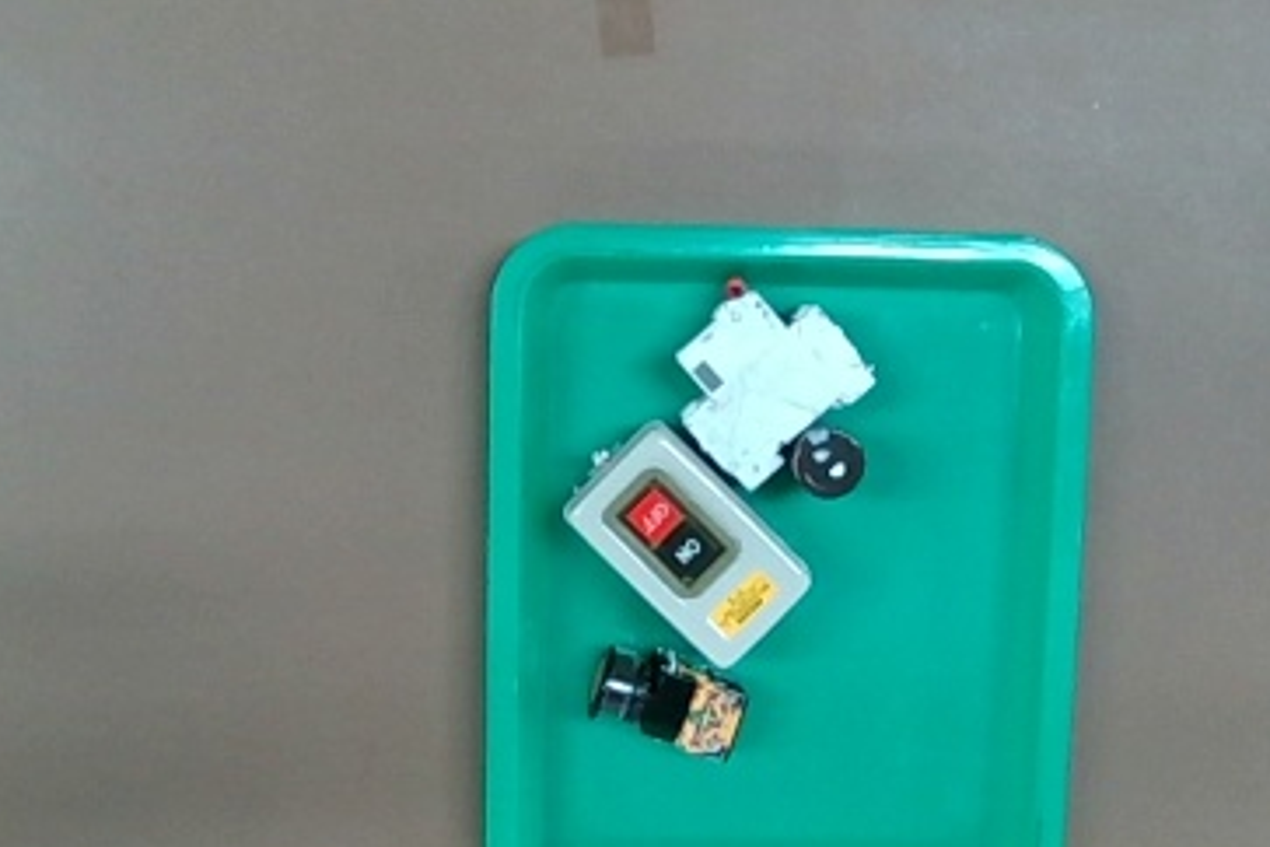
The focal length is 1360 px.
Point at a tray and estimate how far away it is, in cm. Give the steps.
Pixel: (883, 820)
Opposite edges: (487, 589), (1075, 598)
Span in pixels = √((1075 − 487)² + (598 − 589)²) = 588 px
Actual span ≈ 26.2 cm
Distance = focal length × actual span / span in pixels = 1360 × 26.2 / 588 = 60.6 cm
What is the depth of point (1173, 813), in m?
0.65
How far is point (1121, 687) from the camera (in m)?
0.64
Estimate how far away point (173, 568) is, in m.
0.62
